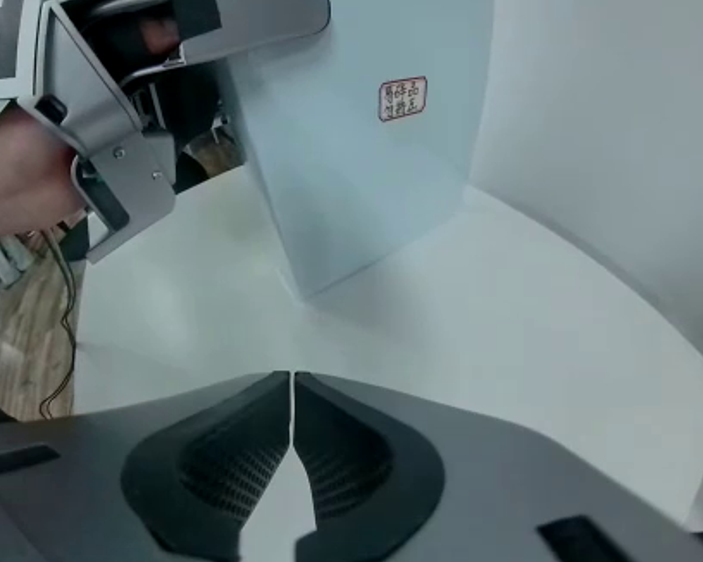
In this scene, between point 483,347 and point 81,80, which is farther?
point 483,347

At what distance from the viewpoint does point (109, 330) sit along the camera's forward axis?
10.01 inches

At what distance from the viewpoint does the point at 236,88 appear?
10.5cm

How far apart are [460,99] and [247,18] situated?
8.07 inches

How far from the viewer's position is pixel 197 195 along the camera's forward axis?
428 mm

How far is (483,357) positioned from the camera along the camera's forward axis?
24.1 cm

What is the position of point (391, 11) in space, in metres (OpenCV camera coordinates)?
(0.034, -0.162, 0.113)

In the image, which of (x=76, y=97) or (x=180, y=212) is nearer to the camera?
(x=76, y=97)

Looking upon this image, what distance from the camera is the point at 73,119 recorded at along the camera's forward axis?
0.159 ft

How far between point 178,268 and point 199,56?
0.320 metres

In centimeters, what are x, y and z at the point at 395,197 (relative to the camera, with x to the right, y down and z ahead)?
(4.4, -8.0, 24.6)

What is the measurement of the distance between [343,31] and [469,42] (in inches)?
5.12

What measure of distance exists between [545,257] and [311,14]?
35.4cm

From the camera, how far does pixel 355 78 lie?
13.7cm

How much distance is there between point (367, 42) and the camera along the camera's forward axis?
121 mm

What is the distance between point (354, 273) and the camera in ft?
0.987

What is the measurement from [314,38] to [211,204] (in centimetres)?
38.1

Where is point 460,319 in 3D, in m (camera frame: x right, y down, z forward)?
(0.110, 0.040, 0.264)

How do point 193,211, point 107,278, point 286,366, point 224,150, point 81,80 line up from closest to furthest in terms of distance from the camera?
point 81,80 → point 286,366 → point 107,278 → point 193,211 → point 224,150

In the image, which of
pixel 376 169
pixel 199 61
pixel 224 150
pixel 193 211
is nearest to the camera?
pixel 199 61

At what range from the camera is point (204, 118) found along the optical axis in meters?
0.134

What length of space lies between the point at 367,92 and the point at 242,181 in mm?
377

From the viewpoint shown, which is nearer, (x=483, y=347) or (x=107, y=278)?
(x=483, y=347)
